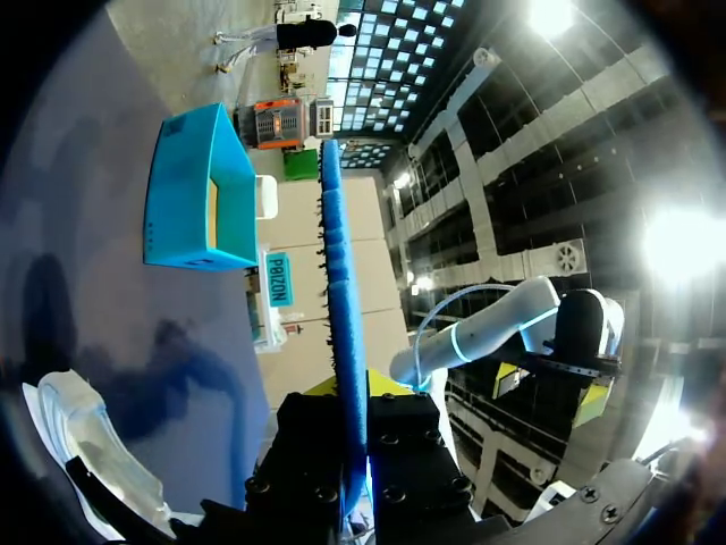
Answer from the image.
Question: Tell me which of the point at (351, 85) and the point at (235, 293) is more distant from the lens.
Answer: the point at (351, 85)

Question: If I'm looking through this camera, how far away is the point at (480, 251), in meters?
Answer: 4.97 m

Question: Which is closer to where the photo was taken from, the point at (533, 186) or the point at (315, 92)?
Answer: the point at (533, 186)

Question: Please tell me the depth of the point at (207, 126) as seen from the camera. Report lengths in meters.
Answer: 0.30 m

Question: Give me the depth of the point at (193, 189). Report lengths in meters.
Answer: 0.30 m

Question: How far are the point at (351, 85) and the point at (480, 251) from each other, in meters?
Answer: 5.76 m

